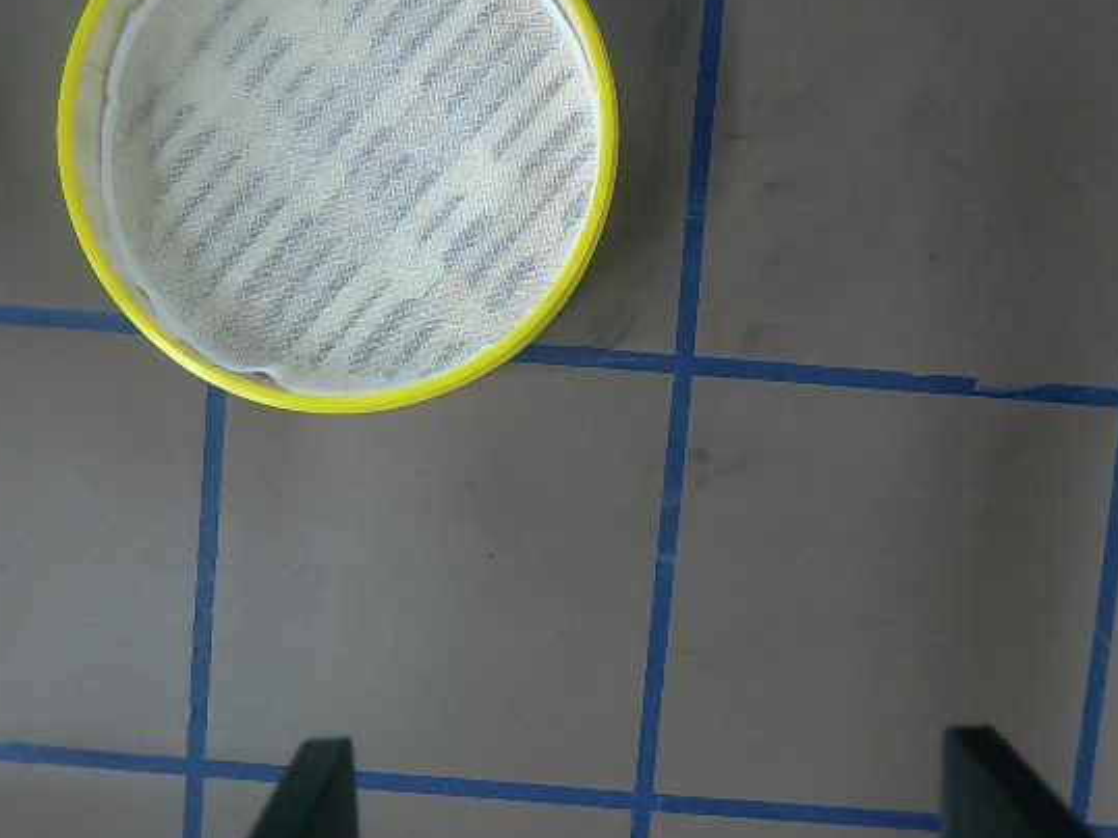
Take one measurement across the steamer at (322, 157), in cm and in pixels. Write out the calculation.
True size ≈ 22.3 cm
Edges: (59, 157), (617, 157)
Size in pixels = 617 - 59 = 558 px
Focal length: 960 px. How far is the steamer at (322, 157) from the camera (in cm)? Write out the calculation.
Distance from the camera = focal length × true size / size in pixels = 960 × 22.3 / 558 = 38.4 cm
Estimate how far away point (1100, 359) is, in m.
0.501
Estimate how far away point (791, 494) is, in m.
0.507
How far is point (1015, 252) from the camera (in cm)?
49.7
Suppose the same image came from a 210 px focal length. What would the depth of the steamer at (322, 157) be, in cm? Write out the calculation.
Distance from the camera = focal length × true size / size in pixels = 210 × 22.3 / 558 = 8.4 cm
